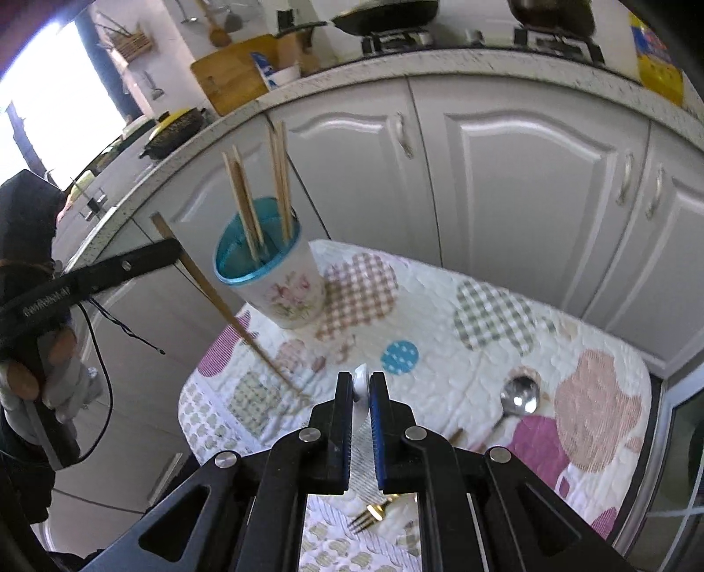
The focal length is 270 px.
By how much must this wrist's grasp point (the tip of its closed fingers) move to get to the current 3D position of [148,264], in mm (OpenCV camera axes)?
(-131, -67, 3)

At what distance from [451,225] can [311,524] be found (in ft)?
2.153

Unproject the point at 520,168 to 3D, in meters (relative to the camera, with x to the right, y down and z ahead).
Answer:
(0.306, -0.267, 0.381)

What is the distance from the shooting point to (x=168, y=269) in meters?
0.568

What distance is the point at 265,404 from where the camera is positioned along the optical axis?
30.9 centimetres

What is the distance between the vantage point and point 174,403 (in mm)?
673

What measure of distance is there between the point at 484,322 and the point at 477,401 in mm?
91

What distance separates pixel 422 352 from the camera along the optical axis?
0.289 metres

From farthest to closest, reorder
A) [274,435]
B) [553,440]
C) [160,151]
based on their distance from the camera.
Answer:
[160,151], [274,435], [553,440]

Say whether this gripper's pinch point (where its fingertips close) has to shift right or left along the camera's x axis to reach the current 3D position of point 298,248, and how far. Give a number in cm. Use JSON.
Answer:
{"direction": "left", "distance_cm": 6.3}

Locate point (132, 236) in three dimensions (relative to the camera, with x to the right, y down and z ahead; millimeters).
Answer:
(-521, -177, 457)

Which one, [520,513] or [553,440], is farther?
[553,440]

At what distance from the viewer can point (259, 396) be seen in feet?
1.044

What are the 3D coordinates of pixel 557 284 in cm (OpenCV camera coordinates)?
(49.9, -6.8, 53.2)

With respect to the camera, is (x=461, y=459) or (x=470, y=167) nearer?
(x=461, y=459)

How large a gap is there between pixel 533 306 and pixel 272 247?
34.1 centimetres

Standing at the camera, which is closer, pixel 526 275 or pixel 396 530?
pixel 396 530

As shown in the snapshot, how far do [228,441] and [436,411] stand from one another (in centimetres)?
25.5

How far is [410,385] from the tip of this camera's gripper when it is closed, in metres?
0.159

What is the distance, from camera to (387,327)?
12.61 inches

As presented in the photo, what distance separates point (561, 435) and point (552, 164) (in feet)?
1.414

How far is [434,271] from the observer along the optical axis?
34.3cm

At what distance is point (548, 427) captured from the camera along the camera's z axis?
19.6cm

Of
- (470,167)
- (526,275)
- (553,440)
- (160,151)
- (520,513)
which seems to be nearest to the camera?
(520,513)

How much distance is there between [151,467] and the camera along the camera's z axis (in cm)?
61.8

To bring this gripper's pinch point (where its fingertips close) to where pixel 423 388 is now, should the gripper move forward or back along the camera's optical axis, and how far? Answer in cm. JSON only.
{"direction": "forward", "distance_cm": 13.6}

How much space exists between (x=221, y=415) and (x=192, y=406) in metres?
0.072
